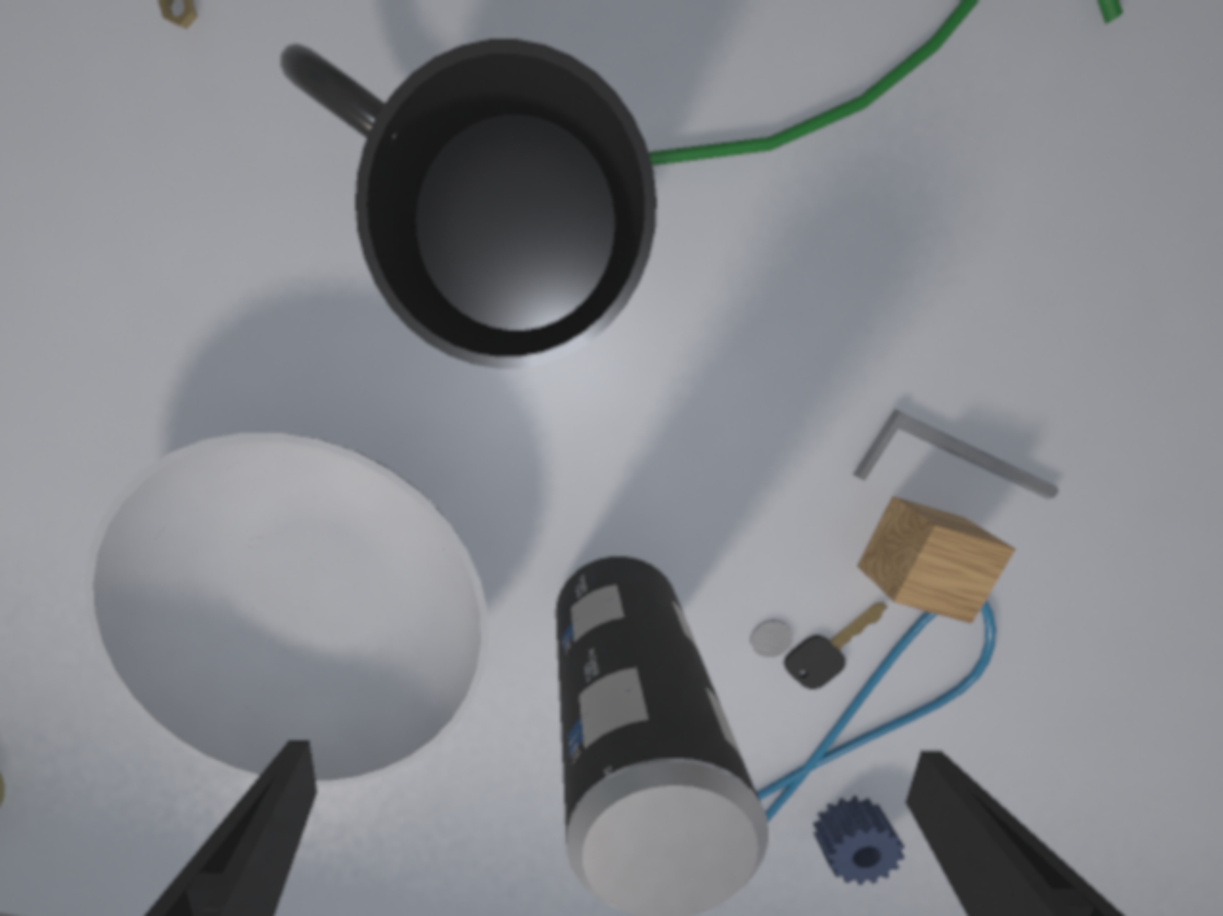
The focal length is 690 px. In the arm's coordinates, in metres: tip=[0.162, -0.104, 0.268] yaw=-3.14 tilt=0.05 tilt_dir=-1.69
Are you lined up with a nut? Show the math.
Nut: at (183, 18)
Spot straight below the gripper: (562, 425)
Gap right in the picture: about -0.126 m
Gap up in the picture: about 0.133 m
Picture right, in the arm's axes = (cos(yaw), sin(yaw)) = (cos(-3.14), sin(-3.14)) = (-1.000, -0.002)
Picture up, in the arm's axes = (-sin(yaw), cos(yaw)) = (0.002, -1.000)
Move = gap right * picture right + gap up * picture up = -0.126 * (-1.000, -0.002) + 0.133 * (0.002, -1.000) = (0.126, -0.133) m
New position = tip + move = (0.162, -0.104) + (0.126, -0.133) = (0.288, -0.237) m
Length of the move = sqrt(0.126^2 + (-0.133)^2) = 0.183 m
Lined up (within 0.02 m)? 0.183 >= 0.02, so no
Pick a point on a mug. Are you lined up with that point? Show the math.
Mug: at (495, 196)
Spot straight below the gripper: (562, 425)
Gap right in the picture: about -0.026 m
Gap up in the picture: about 0.082 m
Picture right, in the arm's axes = (cos(yaw), sin(yaw)) = (cos(-3.14), sin(-3.14)) = (-1.000, -0.002)
Picture up, in the arm's axes = (-sin(yaw), cos(yaw)) = (0.002, -1.000)
Move = gap right * picture right + gap up * picture up = -0.026 * (-1.000, -0.002) + 0.082 * (0.002, -1.000) = (0.026, -0.082) m
New position = tip + move = (0.162, -0.104) + (0.026, -0.082) = (0.188, -0.186) m
Length of the move = sqrt(0.026^2 + (-0.082)^2) = 0.086 m
Lined up (within 0.02 m)? 0.086 >= 0.02, so no
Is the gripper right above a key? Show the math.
Key: at (827, 652)
Spot straight below the gripper: (562, 425)
Gap right in the picture: about 0.120 m
Gap up in the picture: about -0.100 m
Picture right, in the arm's axes = (cos(yaw), sin(yaw)) = (cos(-3.14), sin(-3.14)) = (-1.000, -0.002)
Picture up, in the arm's axes = (-sin(yaw), cos(yaw)) = (0.002, -1.000)
Move = gap right * picture right + gap up * picture up = 0.120 * (-1.000, -0.002) + (-0.100) * (0.002, -1.000) = (-0.120, 0.100) m
New position = tip + move = (0.162, -0.104) + (-0.120, 0.100) = (0.042, -0.004) m
Length of the move = sqrt((-0.120)^2 + 0.100^2) = 0.156 m
Lined up (within 0.02 m)? 0.156 >= 0.02, so no
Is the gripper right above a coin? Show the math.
Coin: at (771, 639)
Spot straight below the gripper: (562, 425)
Gap right in the picture: about 0.095 m
Gap up in the picture: about -0.094 m
Picture right, in the arm's axes = (cos(yaw), sin(yaw)) = (cos(-3.14), sin(-3.14)) = (-1.000, -0.002)
Picture up, in the arm's axes = (-sin(yaw), cos(yaw)) = (0.002, -1.000)
Move = gap right * picture right + gap up * picture up = 0.095 * (-1.000, -0.002) + (-0.094) * (0.002, -1.000) = (-0.095, 0.094) m
New position = tip + move = (0.162, -0.104) + (-0.095, 0.094) = (0.067, -0.010) m
Length of the move = sqrt((-0.095)^2 + 0.094^2) = 0.134 m
Lined up (within 0.02 m)? 0.134 >= 0.02, so no
